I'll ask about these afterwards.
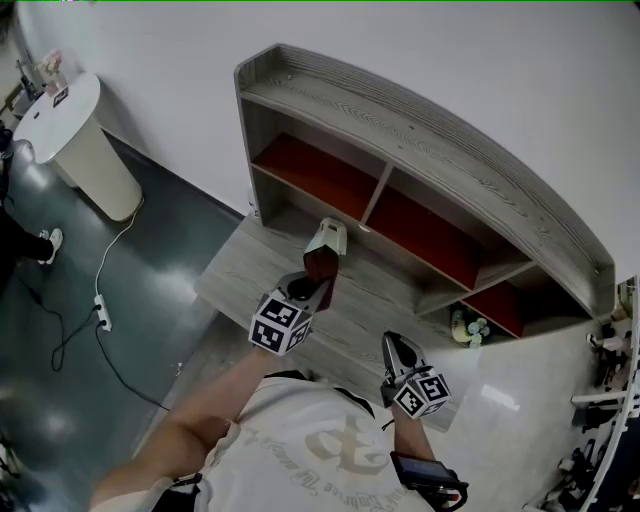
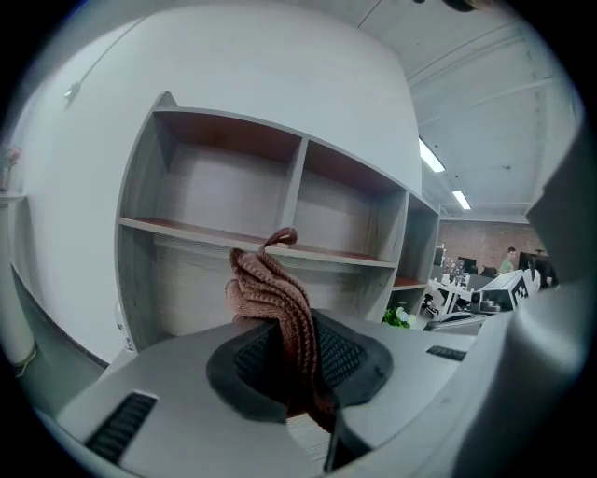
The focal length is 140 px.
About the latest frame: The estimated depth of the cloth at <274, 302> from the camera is 9cm.
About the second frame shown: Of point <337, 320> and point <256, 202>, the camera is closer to point <337, 320>.
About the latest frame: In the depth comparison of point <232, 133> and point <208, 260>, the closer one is point <232, 133>.
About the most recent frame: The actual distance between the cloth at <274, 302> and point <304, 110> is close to 53cm.
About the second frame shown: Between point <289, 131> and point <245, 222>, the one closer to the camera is point <289, 131>.
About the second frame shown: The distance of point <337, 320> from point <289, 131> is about 28cm.
